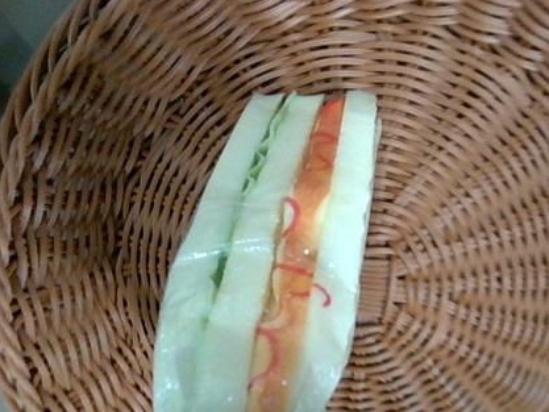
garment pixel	not visible
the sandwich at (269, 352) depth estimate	5in
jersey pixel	jersey not visible
